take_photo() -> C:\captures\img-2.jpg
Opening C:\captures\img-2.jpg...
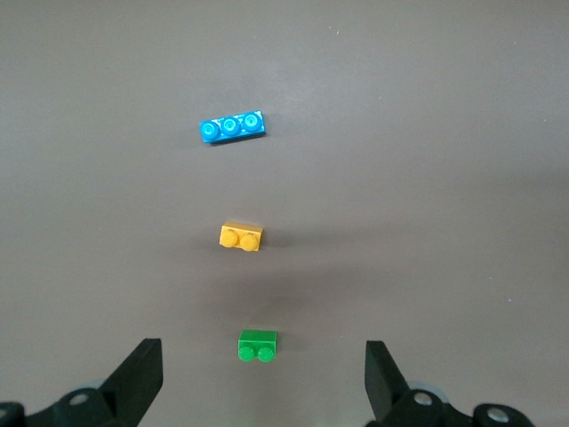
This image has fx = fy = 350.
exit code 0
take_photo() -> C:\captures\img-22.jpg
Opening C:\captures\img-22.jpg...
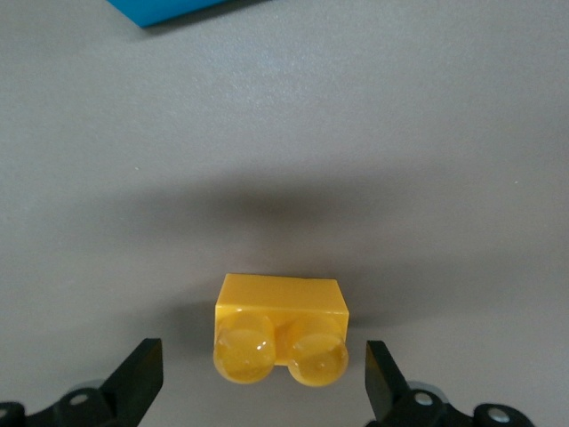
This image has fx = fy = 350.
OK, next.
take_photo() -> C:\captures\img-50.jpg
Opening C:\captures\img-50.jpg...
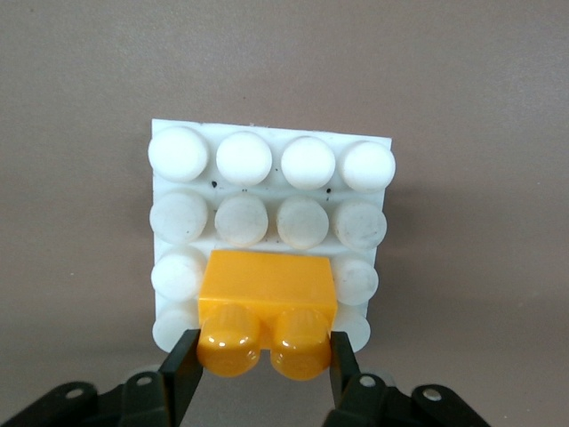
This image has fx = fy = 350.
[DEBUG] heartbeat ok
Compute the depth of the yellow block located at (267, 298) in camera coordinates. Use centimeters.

Depth: 15.3 centimeters.

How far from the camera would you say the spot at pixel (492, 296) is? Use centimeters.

That's 23.2 centimeters.

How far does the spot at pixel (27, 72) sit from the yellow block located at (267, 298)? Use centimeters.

~16.1 centimeters

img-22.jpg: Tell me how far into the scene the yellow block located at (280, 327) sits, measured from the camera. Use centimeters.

16.3 centimeters from the camera.

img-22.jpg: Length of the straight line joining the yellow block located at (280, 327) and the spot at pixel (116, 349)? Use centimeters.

They're about 10.6 centimeters apart.

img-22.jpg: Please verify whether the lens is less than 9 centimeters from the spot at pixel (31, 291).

No.

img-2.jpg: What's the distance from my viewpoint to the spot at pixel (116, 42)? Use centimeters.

Somewhere near 52.7 centimeters.

